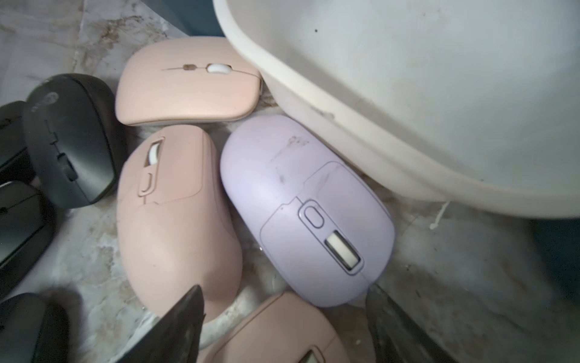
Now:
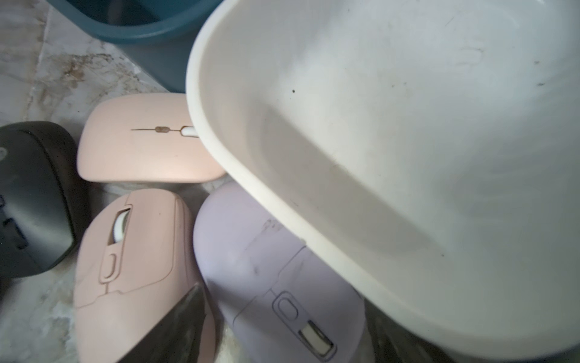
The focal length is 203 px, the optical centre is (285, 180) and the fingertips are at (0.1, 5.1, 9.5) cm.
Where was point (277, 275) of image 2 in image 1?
[302, 184]
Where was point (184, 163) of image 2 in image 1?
[211, 100]
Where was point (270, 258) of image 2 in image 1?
[295, 169]
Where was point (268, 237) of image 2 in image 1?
[293, 150]
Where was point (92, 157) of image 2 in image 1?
[128, 100]
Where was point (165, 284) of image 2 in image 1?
[195, 201]
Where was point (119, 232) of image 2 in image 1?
[154, 157]
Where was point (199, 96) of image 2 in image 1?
[226, 4]
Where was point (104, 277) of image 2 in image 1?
[142, 191]
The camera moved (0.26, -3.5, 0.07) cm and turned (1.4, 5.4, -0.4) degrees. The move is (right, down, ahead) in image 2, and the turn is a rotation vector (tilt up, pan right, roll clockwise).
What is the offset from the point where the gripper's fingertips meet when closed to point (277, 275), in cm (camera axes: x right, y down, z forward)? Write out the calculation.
Match in image 1: (302, 184)
Lens distortion: small
With the camera's turn undone = (302, 184) rotated by (-1.4, -5.4, 0.4) degrees = (283, 189)
Disparity in y = 189 − 275 = -86 px
Pixels from centre = 189 − 180 = 9 px
Depth = (focal length × move down − pixels from centre × move ahead) ÷ disparity = (203 × (-3.5) − 9 × 0.07) ÷ (-86) = (-710.5 − 0.63) ÷ (-86) = -711.13 ÷ (-86) = 8.3 cm
Right of the camera ≈ -0.3 cm
Down from the camera ≈ 3.6 cm
From the fingertips = (right, down, depth) − fingertips = (-0.3, 3.6, 8.3) − (0.1, 5.1, 9.5) = (-0.4, -1.5, -1.2) cm
Is that point where the fingertips would close? no
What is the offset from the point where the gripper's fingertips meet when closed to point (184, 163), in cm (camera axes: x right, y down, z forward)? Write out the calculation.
Match in image 1: (211, 100)
Lens distortion: small
With the camera's turn undone = (211, 100) rotated by (-1.4, -5.4, 0.4) degrees = (190, 102)
Disparity in y = 102 − 163 = -61 px
Pixels from centre = 102 − 180 = -78 px
Depth = (focal length × move down − pixels from centre × move ahead) ÷ disparity = (203 × (-3.5) − (-78) × 0.07) ÷ (-61) = (-710.5 − (-5.46)) ÷ (-61) = -705.04 ÷ (-61) = 11.6 cm
Right of the camera = (x − centre x) × depth ÷ focal length = (184 − 285) × 11.6 ÷ 203 = -5.8 cm
Down from the camera = (y − centre y) × depth ÷ focal length = (163 − 180) × 11.6 ÷ 203 = -1.0 cm
From the fingertips = (right, down, depth) − fingertips = (-5.8, -1.0, 11.6) − (0.1, 5.1, 9.5) = (-5.9, -6.1, 2.1) cm
Is that point where the fingertips would close? no
